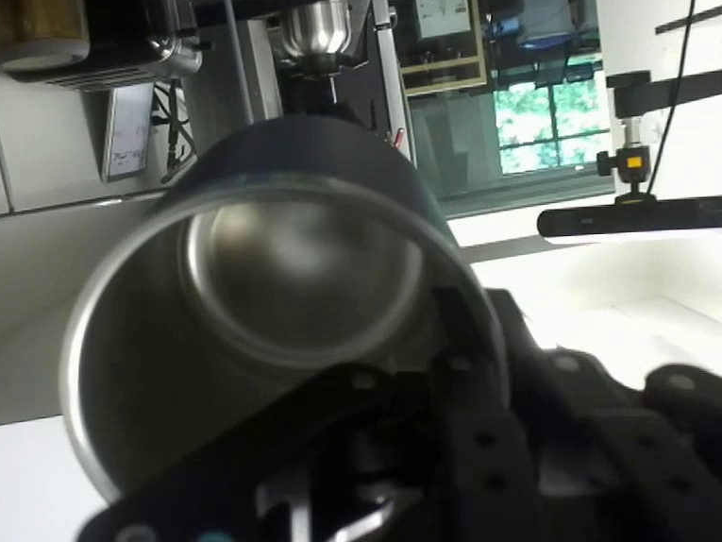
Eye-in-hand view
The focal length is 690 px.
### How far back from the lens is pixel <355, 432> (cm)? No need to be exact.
11 centimetres.

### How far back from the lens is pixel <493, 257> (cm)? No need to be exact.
464 centimetres.

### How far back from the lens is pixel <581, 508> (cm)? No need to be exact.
9 centimetres.

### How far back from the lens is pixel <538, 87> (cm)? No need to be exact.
497 centimetres.

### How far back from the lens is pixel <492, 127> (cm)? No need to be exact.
509 centimetres.

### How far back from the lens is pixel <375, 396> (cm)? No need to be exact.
12 centimetres.

